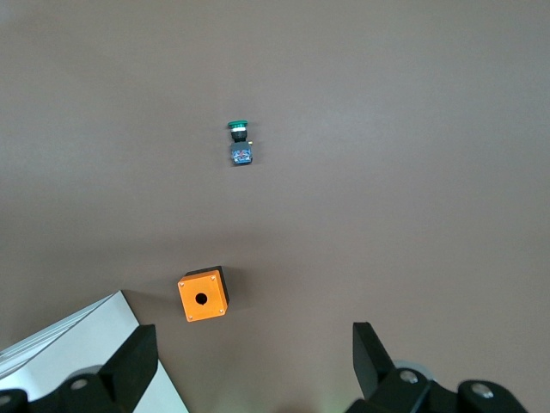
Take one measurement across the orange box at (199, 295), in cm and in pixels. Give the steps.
Physical size ≈ 8.1 cm
Edges: (182, 299), (226, 289)
Size in pixels = sqrt((226 - 182)^2 + (299 - 289)^2) = 45 px
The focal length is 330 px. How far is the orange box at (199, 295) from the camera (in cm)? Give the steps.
Depth = focal length * physical size / size in pixels = 330 * 8.1 / 45 = 59.4 cm
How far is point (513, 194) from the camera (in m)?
0.63
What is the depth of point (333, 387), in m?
0.68
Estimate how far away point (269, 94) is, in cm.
62.0
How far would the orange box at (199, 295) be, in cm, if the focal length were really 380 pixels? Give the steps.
Depth = focal length * physical size / size in pixels = 380 * 8.1 / 45 = 68.4 cm
